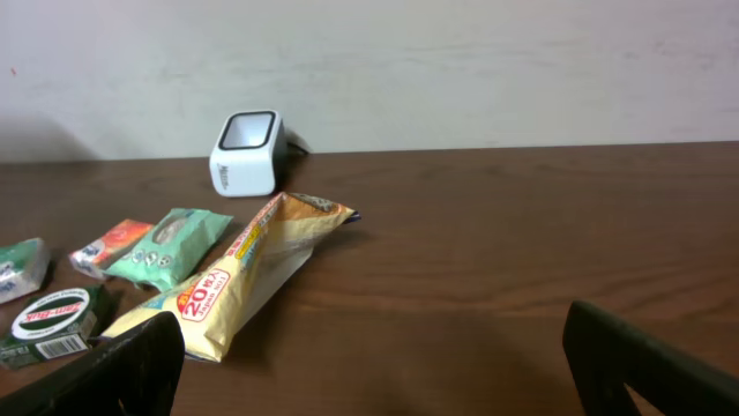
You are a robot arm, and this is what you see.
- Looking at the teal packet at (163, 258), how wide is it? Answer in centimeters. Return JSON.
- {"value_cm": 6.0}
